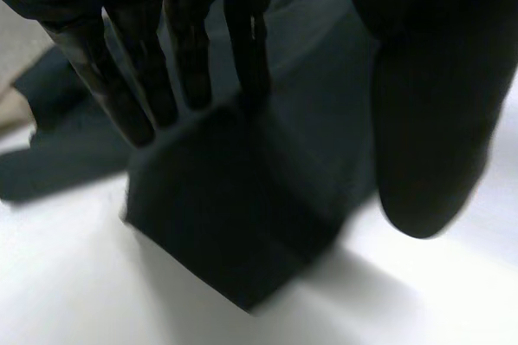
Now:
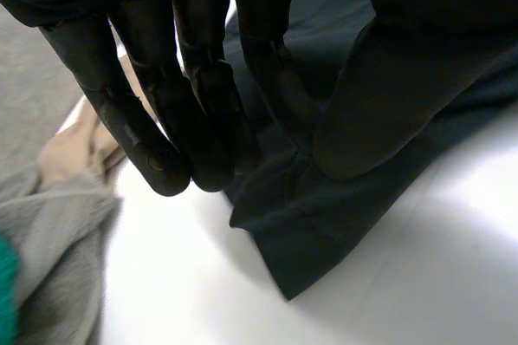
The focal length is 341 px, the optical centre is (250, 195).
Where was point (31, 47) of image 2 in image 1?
out of view
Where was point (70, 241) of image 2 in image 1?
out of view
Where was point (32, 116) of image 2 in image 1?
out of view
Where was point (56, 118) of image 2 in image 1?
out of view
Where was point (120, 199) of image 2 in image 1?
out of view
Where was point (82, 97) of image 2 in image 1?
[6, 86]
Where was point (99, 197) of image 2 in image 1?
out of view
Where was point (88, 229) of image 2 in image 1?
out of view
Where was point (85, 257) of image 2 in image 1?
out of view
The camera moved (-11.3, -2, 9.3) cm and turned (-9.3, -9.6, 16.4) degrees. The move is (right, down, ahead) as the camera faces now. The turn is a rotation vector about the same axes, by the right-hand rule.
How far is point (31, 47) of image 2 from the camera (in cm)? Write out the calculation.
Same point in image 1: out of view, so can't triangulate
Depth ≈ 48.3 cm
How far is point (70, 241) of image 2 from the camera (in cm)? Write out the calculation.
Same point in image 1: out of view, so can't triangulate
Depth ≈ 24.9 cm
